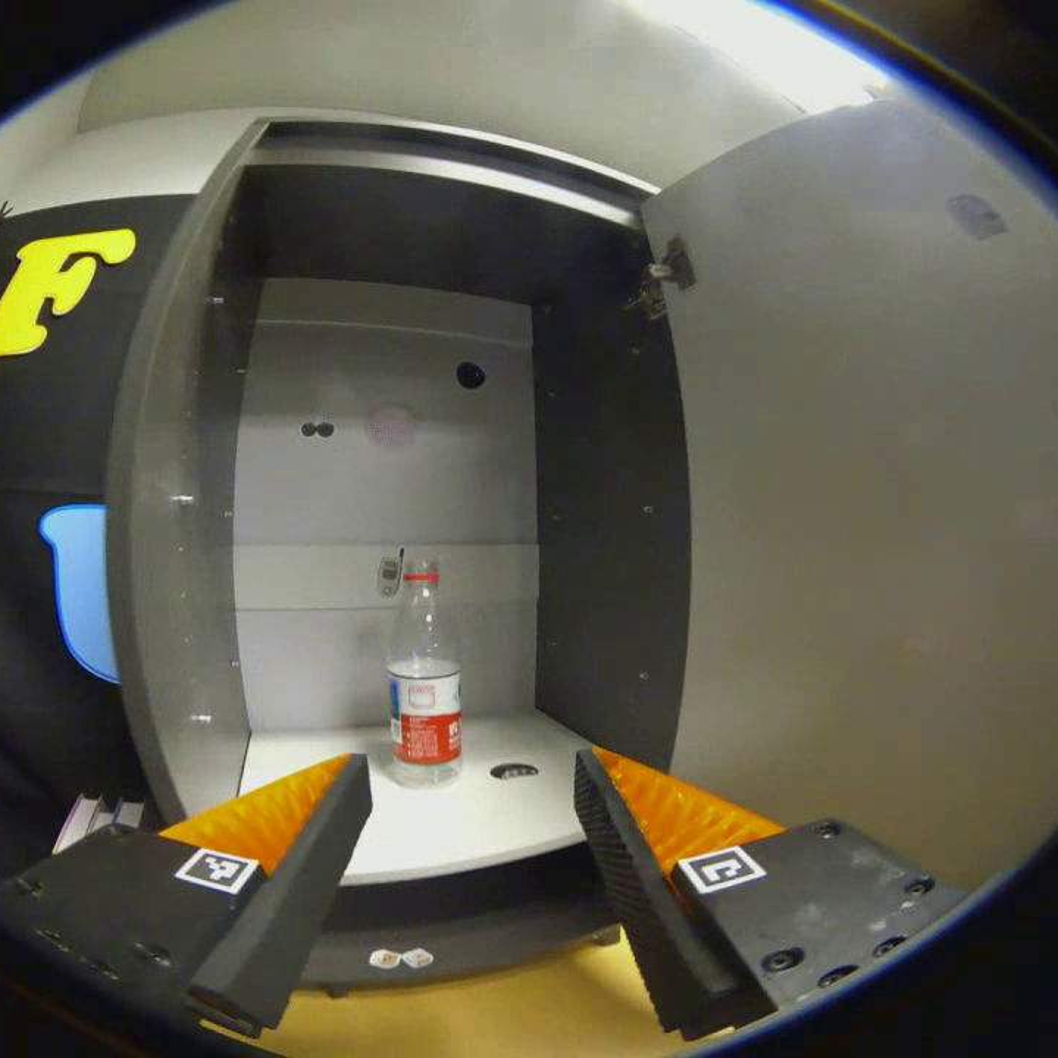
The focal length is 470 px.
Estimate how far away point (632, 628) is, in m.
0.387
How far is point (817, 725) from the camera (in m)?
0.197
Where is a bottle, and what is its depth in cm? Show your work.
Pixel: (425, 651)
Endpoints: (387, 673), (460, 673)
Size in the image = 460 − 387 = 73 px
Real size ≈ 6.2 cm
Distance = focal length × real size / size in the image = 470 × 6.2 / 73 = 39.9 cm
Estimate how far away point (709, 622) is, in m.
0.296
